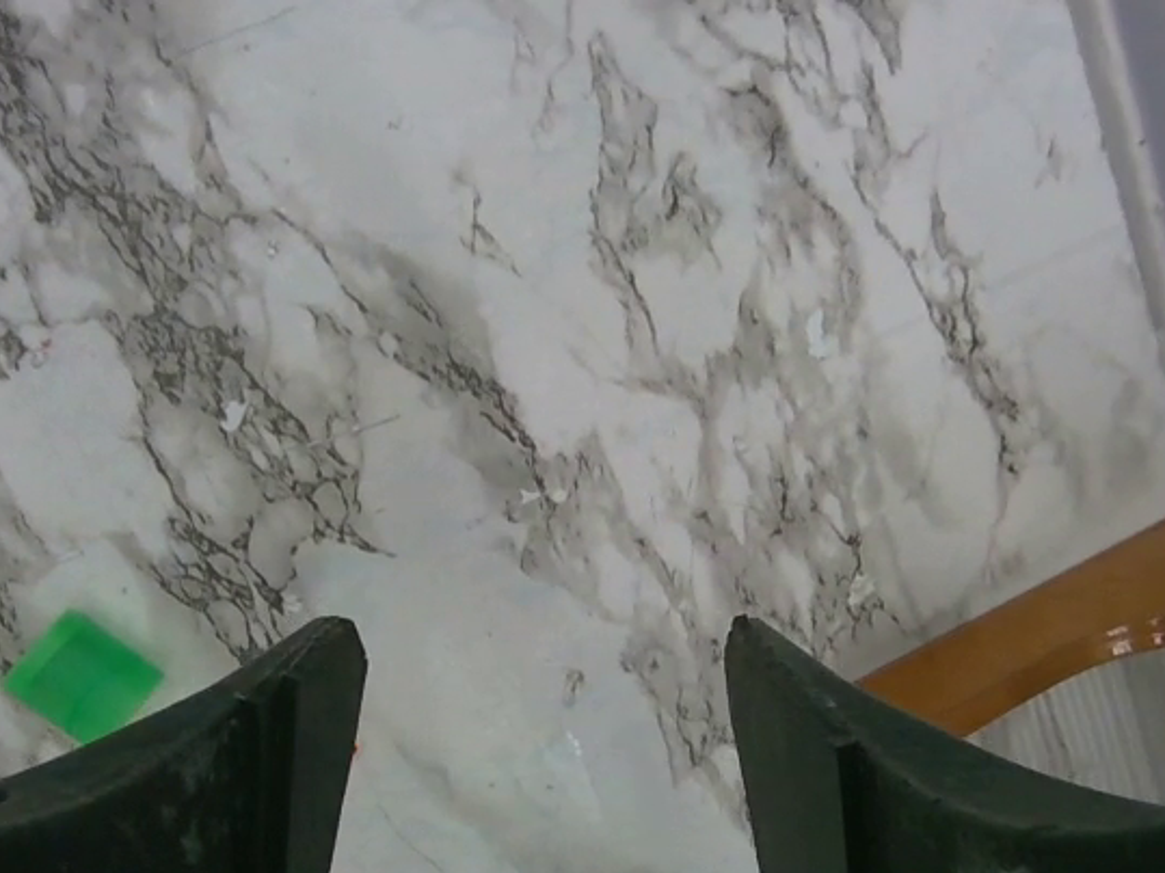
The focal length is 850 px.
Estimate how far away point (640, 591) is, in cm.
26.8
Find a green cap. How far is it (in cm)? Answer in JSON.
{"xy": [78, 673], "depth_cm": 21.9}
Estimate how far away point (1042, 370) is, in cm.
29.7
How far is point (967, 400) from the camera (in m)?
0.291
